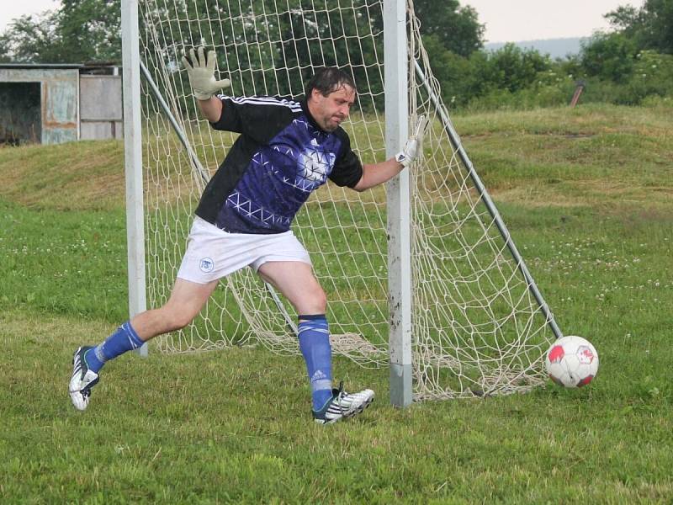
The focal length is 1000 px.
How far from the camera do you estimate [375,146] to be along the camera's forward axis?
8531mm

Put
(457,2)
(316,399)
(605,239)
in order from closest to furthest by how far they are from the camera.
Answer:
(316,399), (605,239), (457,2)

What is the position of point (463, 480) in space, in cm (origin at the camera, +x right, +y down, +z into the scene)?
(55, 98, 430)

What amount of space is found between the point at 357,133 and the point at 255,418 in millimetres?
4102

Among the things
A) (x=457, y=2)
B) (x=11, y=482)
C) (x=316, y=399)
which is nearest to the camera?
(x=11, y=482)

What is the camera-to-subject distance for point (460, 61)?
57625 mm

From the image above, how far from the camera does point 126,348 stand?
5.70 m

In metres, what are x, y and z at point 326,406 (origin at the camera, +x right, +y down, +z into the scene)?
(-0.05, 0.82, 5.32)

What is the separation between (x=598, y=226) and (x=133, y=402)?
9.91 meters

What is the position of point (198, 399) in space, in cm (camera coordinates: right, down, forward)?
(-82, 87, 598)

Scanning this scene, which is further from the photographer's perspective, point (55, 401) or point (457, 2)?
point (457, 2)

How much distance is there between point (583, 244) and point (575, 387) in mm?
7356

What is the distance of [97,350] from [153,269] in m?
2.90

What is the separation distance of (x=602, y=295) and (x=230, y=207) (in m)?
5.12

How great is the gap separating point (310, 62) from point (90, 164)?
60.1 ft

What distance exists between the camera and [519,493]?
4.14 metres

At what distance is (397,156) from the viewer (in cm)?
561

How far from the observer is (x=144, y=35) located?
28.5ft

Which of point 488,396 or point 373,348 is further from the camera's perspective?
point 373,348

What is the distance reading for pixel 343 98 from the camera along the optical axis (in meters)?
5.33

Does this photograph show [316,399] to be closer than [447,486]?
No

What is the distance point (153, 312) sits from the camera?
5633 mm

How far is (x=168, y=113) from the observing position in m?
8.02
